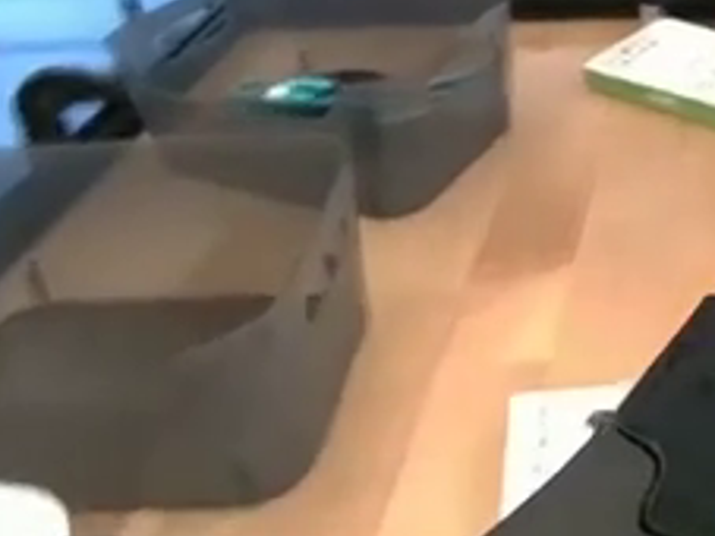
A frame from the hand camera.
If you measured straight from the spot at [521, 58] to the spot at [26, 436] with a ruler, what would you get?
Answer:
A straight line from the spot at [521, 58] to the spot at [26, 436] would be 40.5 cm long.
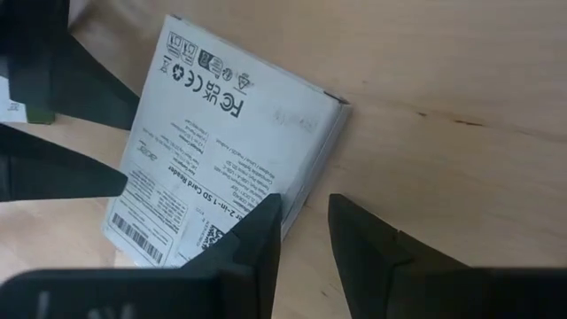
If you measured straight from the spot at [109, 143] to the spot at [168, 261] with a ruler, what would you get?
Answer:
A straight line from the spot at [109, 143] to the spot at [168, 261] would be 8.5 cm long.
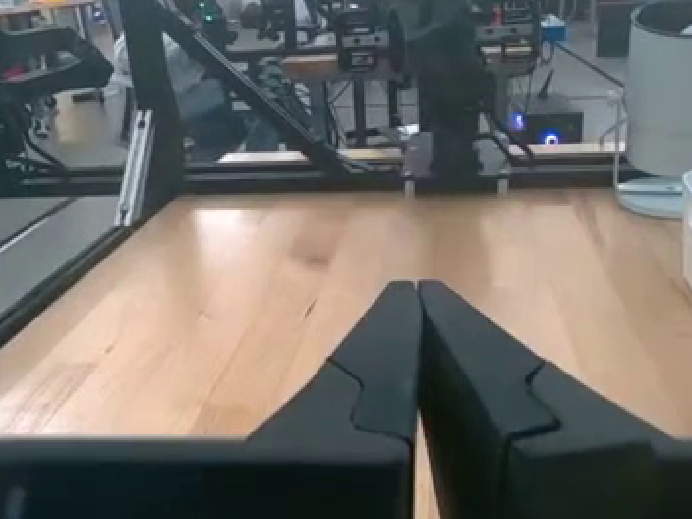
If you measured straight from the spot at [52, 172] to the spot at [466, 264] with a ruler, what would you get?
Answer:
A straight line from the spot at [52, 172] to the spot at [466, 264] would be 57.9 cm long.
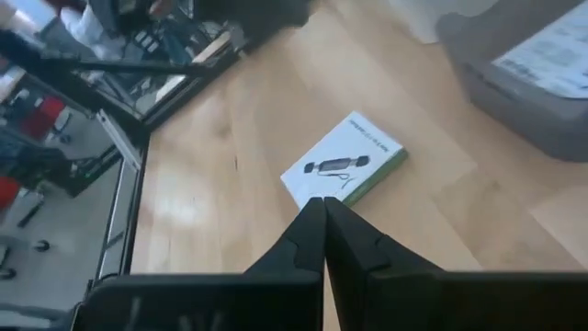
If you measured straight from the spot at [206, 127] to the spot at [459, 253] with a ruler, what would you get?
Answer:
A straight line from the spot at [206, 127] to the spot at [459, 253] would be 46.3 cm long.
